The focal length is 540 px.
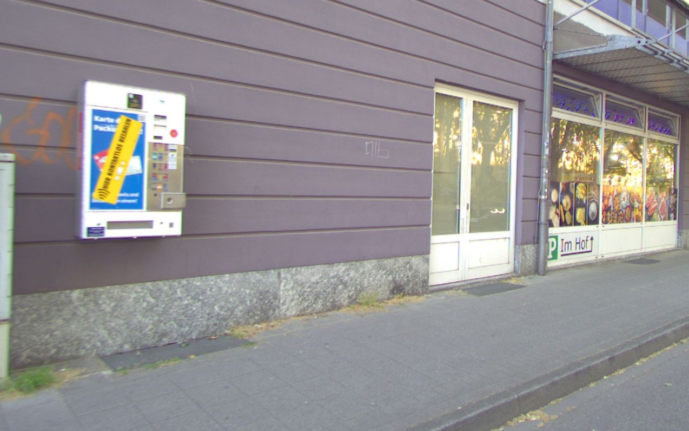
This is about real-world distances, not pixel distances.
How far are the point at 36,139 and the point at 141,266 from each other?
1116mm

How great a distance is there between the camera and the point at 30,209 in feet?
12.4

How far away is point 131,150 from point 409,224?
317 cm

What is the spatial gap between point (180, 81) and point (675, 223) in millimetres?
11417

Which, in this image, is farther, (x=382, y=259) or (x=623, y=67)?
(x=623, y=67)

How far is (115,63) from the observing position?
13.3ft

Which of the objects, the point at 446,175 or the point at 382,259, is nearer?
the point at 382,259

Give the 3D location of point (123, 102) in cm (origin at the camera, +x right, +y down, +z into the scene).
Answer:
(-153, -76, 385)

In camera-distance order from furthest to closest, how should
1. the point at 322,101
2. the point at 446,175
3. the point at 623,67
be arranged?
the point at 623,67 → the point at 446,175 → the point at 322,101

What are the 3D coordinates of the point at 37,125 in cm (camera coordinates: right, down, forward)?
(-205, -59, 377)

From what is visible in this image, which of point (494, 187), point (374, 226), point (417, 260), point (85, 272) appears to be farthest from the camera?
point (494, 187)

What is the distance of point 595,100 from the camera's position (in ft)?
30.4

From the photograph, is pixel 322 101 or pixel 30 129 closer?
pixel 30 129

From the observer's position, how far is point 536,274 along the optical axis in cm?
757

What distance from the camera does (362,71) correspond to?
5482 mm

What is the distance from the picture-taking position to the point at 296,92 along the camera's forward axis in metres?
5.00

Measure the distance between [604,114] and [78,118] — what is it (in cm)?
1022

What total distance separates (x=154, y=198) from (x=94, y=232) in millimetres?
446

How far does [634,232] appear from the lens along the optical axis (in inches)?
401

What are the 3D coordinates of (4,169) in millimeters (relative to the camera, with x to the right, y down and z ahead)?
(-2028, -269, 3388)

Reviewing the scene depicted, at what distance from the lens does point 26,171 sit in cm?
375

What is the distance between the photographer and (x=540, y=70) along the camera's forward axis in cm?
760

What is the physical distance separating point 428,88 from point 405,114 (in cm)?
48
